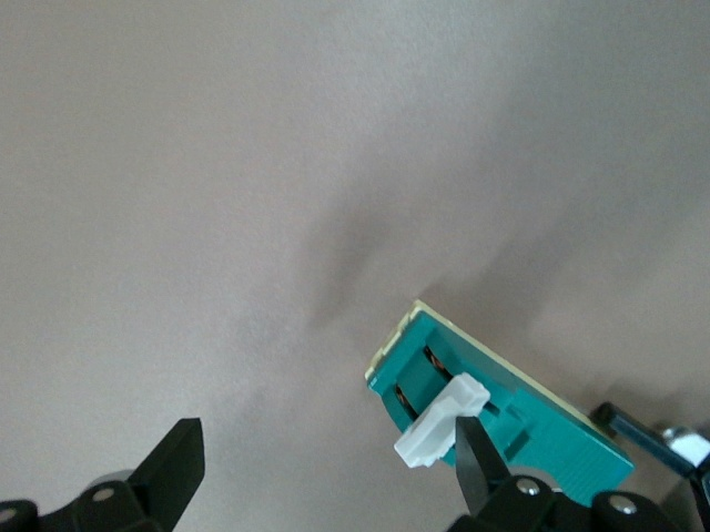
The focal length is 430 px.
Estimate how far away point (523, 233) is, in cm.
20.3
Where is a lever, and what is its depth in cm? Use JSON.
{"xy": [440, 418], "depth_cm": 16.0}
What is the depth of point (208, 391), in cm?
22.9
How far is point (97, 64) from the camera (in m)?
0.204
